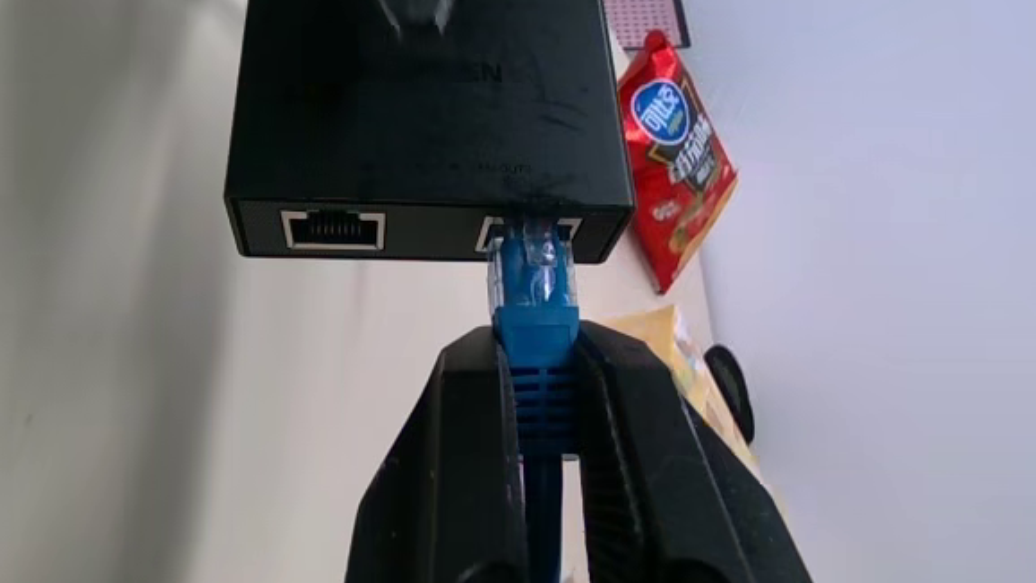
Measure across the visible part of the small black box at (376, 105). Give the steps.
True span ≈ 6.2 cm
Edges: (235, 103), (617, 111)
Span in the image = √((617 - 235)² + (111 - 103)²) = 382 px
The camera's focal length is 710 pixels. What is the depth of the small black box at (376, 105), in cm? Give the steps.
Distance = focal length × true span / span in the image = 710 × 6.2 / 382 = 11.5 cm
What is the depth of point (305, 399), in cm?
24.4
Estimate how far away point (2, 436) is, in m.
0.160
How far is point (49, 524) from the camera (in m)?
0.163
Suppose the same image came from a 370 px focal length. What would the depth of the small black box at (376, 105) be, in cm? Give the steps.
Distance = focal length × true span / span in the image = 370 × 6.2 / 382 = 6.0 cm
